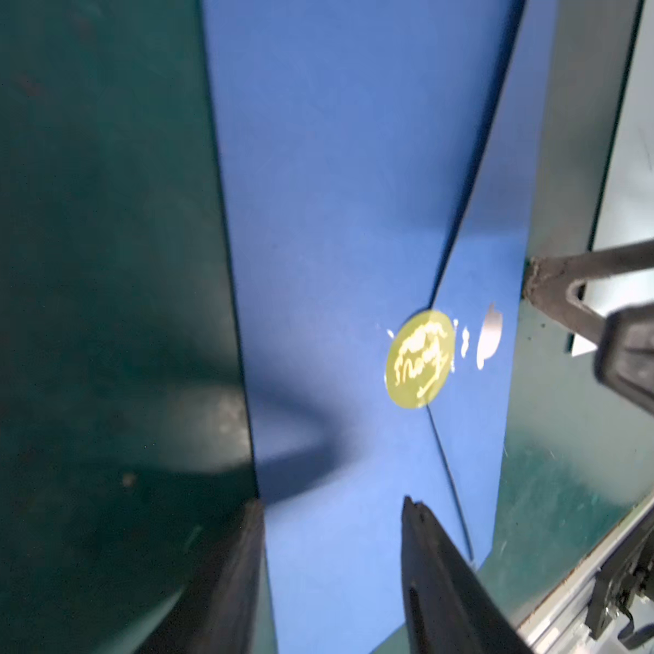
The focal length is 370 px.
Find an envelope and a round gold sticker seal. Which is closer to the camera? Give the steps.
Envelope: pixel (379, 105), depth ≈ 8.8 cm
Round gold sticker seal: pixel (419, 362), depth ≈ 11.7 cm
Depths: 8.8 < 11.7
Closer: envelope
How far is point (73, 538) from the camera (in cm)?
7.2
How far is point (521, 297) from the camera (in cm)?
14.5
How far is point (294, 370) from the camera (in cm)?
9.1
